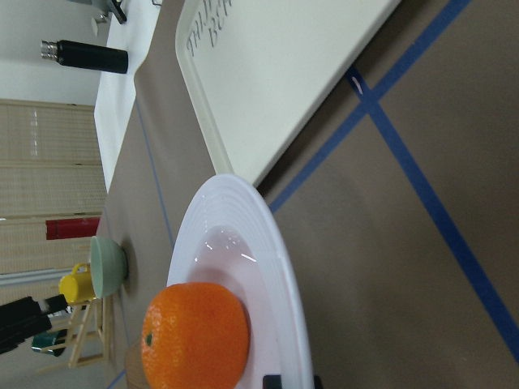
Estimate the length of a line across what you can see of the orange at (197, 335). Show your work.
Actual span ≈ 6.0 cm
Edges: (142, 335), (249, 335)
Apparent span = 249 - 142 = 107 px
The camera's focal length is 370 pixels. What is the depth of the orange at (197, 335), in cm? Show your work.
Depth = focal length · actual span / apparent span = 370 · 6.0 / 107 = 20.7 cm
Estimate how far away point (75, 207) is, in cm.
195.5
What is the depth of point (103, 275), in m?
0.764
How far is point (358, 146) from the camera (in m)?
0.258
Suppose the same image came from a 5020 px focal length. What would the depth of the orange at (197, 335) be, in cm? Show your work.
Depth = focal length · actual span / apparent span = 5020 · 6.0 / 107 = 281.5 cm
